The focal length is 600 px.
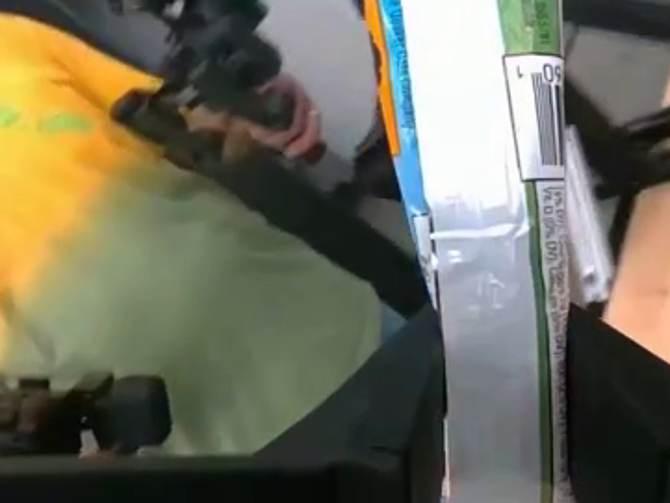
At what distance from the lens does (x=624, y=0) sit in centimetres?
35.7

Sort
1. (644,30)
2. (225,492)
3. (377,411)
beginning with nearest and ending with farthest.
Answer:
(225,492) < (377,411) < (644,30)

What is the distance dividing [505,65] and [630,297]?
40.0 cm

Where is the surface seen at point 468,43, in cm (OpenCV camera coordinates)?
(2.0, -3.1, 8.7)

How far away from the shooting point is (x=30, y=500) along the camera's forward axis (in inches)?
1.56

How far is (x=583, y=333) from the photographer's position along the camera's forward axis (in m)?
0.084

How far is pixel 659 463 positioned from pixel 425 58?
6.2cm

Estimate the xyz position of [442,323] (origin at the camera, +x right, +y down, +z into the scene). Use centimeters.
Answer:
(1.6, 1.1, 8.8)

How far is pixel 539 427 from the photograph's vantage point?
0.088 metres

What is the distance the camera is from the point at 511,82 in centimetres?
8.5

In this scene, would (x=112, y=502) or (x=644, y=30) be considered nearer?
(x=112, y=502)

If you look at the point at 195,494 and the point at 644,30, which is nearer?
the point at 195,494

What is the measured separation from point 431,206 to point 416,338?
0.019 metres

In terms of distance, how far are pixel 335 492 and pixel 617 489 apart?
0.047m

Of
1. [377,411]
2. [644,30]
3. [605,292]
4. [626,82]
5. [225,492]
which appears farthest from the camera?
[626,82]

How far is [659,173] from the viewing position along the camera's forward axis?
46.0 cm

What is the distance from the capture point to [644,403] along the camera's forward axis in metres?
0.062

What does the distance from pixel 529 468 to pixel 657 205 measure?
0.442m

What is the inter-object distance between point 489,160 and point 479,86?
11mm

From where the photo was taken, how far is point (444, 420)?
0.087 meters

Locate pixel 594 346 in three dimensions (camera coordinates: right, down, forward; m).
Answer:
(0.036, 0.013, 0.080)

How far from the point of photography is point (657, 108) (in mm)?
500

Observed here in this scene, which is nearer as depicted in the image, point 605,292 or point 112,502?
point 112,502
